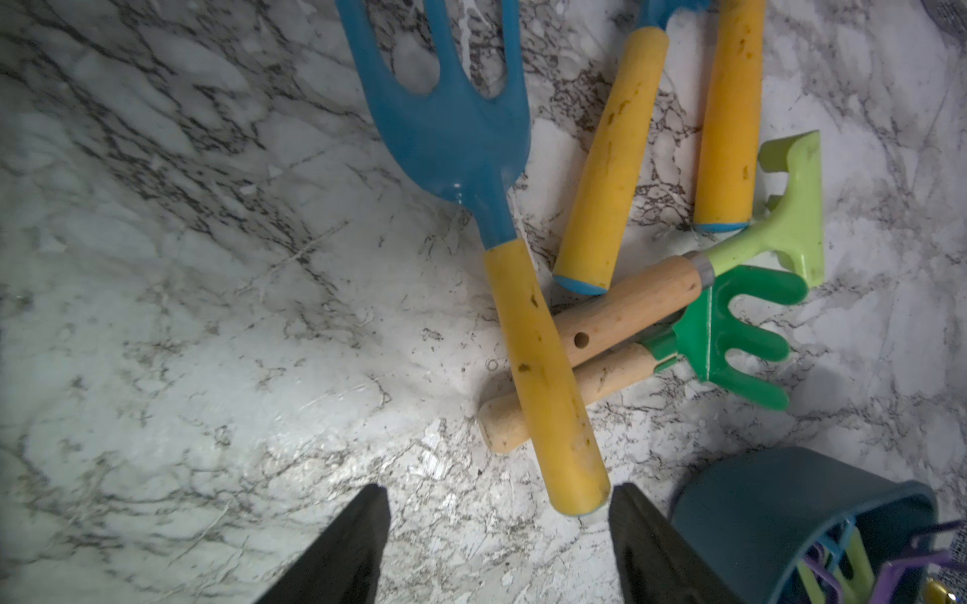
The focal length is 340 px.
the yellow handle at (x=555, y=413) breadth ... 21 mm
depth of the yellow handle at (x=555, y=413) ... 121 mm
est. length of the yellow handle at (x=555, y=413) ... 97 mm
